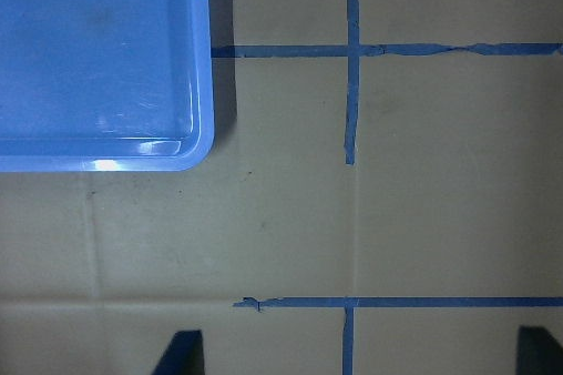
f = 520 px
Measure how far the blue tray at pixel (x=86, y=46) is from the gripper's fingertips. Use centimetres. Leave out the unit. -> 39.2
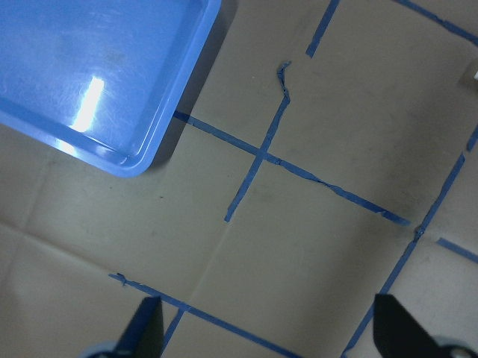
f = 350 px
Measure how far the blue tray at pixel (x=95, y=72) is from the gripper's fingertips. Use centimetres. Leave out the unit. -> 38.9
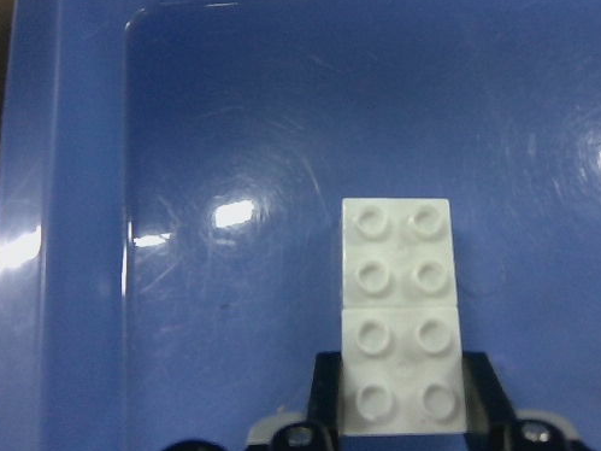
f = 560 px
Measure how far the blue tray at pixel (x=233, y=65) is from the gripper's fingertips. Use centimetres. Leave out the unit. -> 12.4
